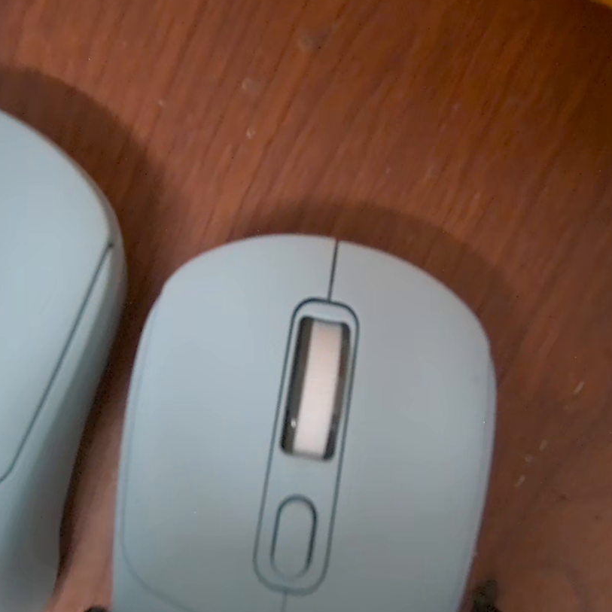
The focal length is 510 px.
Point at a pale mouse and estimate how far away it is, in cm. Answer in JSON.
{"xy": [310, 430], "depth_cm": 7.3}
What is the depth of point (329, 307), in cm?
7.7
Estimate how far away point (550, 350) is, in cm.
9.7
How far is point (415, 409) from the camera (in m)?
0.076
